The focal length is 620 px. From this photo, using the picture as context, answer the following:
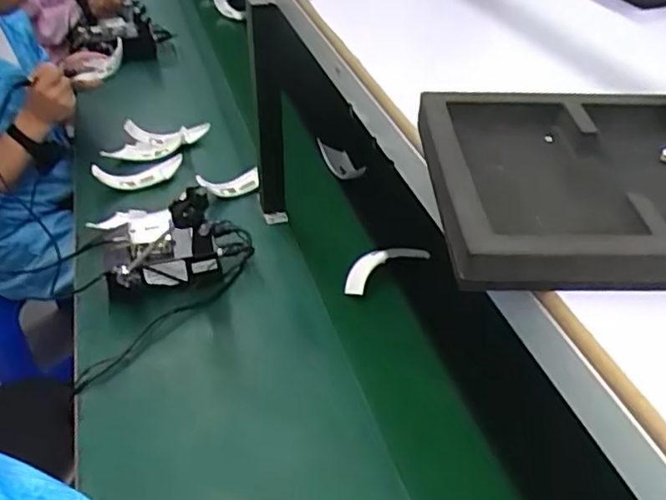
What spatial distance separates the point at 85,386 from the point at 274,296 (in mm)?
334

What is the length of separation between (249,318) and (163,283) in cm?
15.2

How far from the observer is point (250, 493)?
0.78 meters

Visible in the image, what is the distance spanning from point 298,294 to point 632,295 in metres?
0.72

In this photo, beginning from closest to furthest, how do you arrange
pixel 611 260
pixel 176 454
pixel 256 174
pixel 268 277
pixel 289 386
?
pixel 611 260
pixel 176 454
pixel 289 386
pixel 268 277
pixel 256 174

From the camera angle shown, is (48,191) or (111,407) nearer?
(111,407)

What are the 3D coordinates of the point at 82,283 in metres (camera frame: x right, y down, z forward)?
(-0.415, 0.055, 1.022)

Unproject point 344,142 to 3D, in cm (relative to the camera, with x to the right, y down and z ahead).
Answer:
(2.5, -23.1, 132.7)

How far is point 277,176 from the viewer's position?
47.38 inches

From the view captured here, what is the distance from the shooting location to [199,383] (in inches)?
36.43

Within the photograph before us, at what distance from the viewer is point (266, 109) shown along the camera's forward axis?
3.641ft

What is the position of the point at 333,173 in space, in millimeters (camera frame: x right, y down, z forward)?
(0, -162, 1305)

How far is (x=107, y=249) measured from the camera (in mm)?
1024

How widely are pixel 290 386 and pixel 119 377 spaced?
0.25m

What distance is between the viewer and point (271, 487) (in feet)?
2.60

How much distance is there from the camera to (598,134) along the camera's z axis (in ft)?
1.63

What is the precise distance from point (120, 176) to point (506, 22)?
2.599 ft

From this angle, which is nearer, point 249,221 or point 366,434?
point 366,434

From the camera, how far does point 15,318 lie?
1.55m

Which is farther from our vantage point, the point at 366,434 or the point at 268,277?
the point at 268,277

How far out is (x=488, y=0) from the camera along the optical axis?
848 millimetres

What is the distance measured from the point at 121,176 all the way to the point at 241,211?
10.39 inches

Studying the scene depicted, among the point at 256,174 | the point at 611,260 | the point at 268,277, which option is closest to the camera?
the point at 611,260
